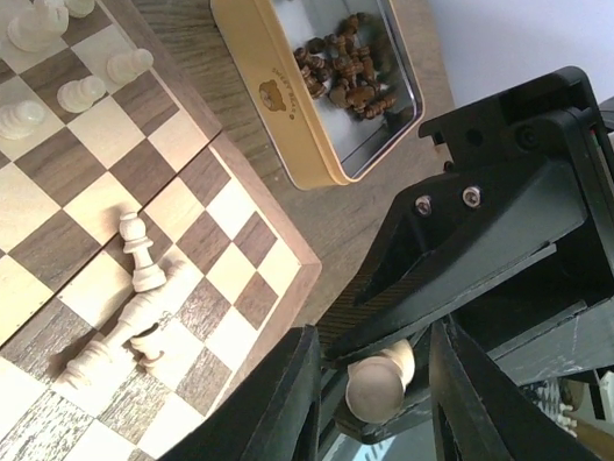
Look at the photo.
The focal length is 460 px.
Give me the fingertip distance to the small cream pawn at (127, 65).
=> 22.7 cm
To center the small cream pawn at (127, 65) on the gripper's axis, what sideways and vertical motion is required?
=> 13.6 cm left, then 2.7 cm up
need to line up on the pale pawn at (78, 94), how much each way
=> 14.9 cm left, then 1.7 cm up
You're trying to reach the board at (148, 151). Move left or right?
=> Left
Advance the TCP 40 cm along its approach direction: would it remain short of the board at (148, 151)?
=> No
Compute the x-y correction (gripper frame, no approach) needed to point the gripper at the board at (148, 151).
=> 13.3 cm left, then 2.3 cm down
